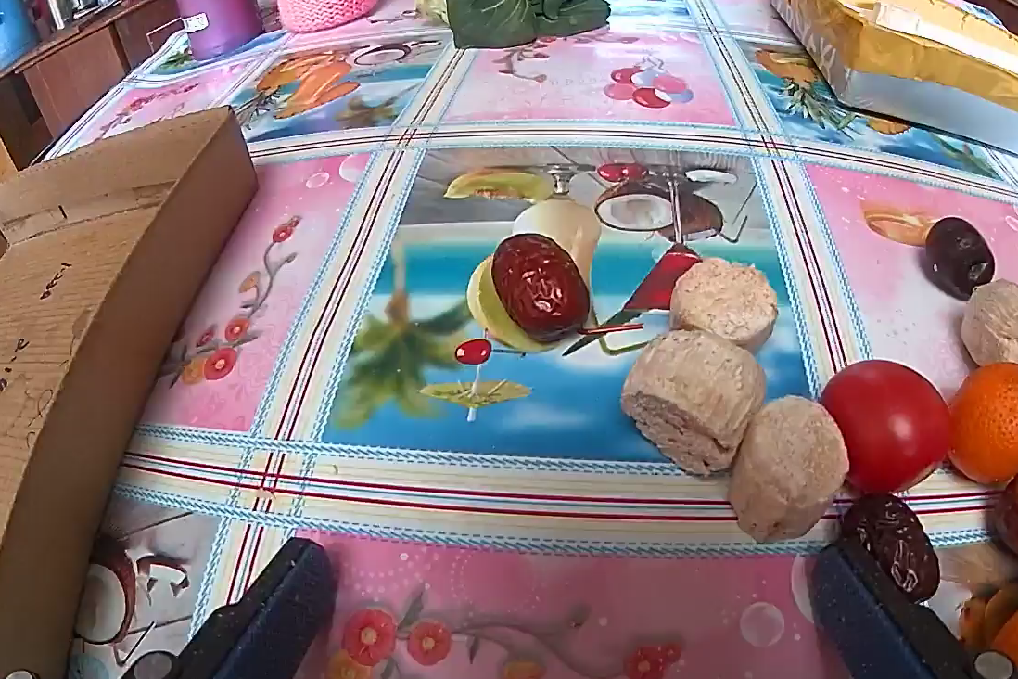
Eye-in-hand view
Pushing the tomato @ (893, 423) to the cardboard box @ (131, 193) moves it, in depth from the camera, farther
Which way the beige chunk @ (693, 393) moves to reach the tomato @ (893, 423), left or right in the image: right.
The side of the image the beige chunk must move toward to reach the cardboard box @ (131, 193) is the left.
Pushing the beige chunk to the cardboard box @ (131, 193) moves it, in depth from the camera, farther
the on-screen vertical direction for getting the beige chunk to the cardboard box @ (131, 193) is up
